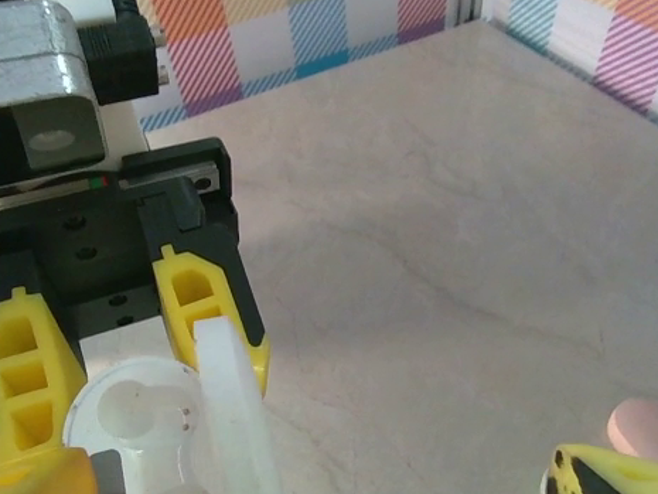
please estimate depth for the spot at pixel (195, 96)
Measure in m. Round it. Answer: From the lens, the spot at pixel (195, 96) is about 0.79 metres away.
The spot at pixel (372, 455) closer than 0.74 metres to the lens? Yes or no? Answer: yes
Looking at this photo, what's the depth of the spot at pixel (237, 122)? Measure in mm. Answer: The spot at pixel (237, 122) appears at a camera distance of 721 millimetres.
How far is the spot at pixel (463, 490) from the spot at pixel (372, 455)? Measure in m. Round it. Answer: The direct distance between the spot at pixel (463, 490) and the spot at pixel (372, 455) works out to 0.07 metres.
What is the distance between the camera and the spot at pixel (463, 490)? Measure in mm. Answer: Looking through the camera, the spot at pixel (463, 490) is about 383 millimetres away.
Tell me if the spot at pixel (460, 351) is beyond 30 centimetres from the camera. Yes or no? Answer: yes
